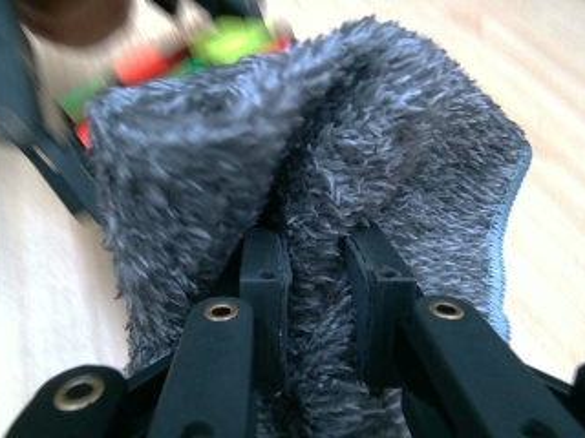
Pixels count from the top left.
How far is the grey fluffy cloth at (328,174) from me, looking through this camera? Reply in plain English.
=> The depth is 8.4 cm.
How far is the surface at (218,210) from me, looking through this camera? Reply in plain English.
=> The depth is 8.1 cm.
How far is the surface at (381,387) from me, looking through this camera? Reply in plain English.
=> The depth is 7.6 cm.
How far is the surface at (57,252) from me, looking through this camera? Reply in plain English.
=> The depth is 18.0 cm.
